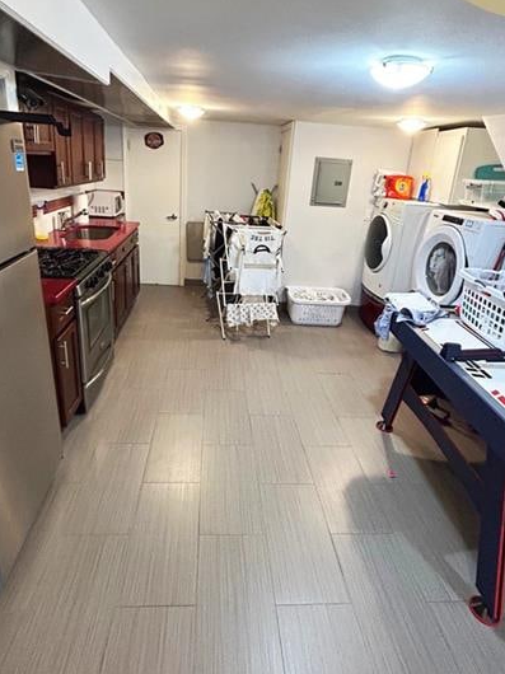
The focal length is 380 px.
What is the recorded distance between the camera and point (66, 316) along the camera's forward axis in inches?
89.1

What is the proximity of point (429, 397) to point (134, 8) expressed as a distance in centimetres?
305

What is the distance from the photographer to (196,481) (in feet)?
7.21

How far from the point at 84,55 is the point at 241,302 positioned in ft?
8.69

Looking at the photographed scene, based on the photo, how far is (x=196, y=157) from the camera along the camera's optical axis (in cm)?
480

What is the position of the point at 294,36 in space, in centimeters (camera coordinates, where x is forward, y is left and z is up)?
(157, -19, 136)

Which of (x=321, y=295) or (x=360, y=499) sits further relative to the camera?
(x=321, y=295)

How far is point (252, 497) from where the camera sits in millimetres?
2128

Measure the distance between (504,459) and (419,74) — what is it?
1819 millimetres

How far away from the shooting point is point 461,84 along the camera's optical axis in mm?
2194

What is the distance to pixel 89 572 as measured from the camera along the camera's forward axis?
171 centimetres

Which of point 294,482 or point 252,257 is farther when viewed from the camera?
point 252,257

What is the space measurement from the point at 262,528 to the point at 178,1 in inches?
91.7

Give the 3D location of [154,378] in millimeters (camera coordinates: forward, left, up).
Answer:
(3131, 810, -315)

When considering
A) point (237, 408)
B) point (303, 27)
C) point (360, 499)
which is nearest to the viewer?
point (303, 27)

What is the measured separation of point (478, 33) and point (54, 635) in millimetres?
2819

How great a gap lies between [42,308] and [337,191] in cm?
368

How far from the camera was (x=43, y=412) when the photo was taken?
1846 millimetres

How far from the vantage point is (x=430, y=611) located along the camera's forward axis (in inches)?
66.5

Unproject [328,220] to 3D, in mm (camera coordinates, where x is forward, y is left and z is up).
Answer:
(4550, -925, 1453)

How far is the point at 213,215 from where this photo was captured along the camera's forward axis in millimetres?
4298

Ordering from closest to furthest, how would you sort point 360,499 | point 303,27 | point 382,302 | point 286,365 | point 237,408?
point 303,27 → point 360,499 → point 237,408 → point 286,365 → point 382,302

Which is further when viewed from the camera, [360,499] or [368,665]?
[360,499]
